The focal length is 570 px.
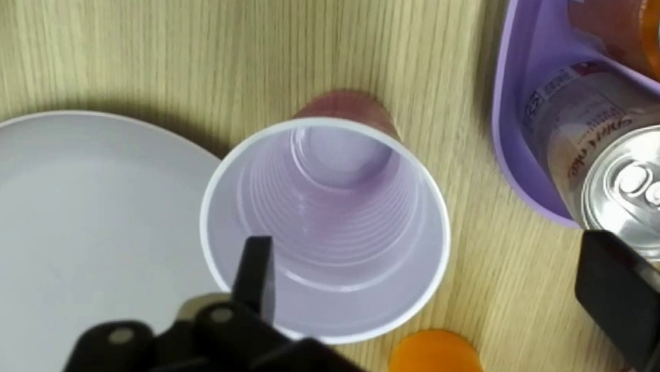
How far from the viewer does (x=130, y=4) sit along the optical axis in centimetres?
30.4

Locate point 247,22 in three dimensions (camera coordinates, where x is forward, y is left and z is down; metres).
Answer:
(0.302, 0.044, -0.086)

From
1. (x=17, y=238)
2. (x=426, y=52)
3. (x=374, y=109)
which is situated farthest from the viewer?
(x=17, y=238)

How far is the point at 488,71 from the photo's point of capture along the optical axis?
29.9 centimetres

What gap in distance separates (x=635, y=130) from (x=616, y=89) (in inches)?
1.61

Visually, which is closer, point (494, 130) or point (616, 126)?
point (616, 126)

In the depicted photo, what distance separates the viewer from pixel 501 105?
0.937 feet

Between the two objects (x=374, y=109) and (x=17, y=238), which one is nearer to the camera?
(x=374, y=109)

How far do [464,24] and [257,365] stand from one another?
0.24 m

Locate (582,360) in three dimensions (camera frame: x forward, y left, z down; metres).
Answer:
(0.357, -0.158, 0.109)

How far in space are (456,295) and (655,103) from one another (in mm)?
174

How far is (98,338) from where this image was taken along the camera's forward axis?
0.346 feet

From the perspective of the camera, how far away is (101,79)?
32.1cm

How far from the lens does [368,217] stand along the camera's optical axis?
281 millimetres

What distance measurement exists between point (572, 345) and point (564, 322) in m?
0.02

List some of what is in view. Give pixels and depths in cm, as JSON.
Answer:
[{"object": "plate", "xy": [60, 244], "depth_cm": 35.8}]

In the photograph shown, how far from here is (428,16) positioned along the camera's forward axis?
0.959 ft

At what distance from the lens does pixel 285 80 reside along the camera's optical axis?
31.1cm
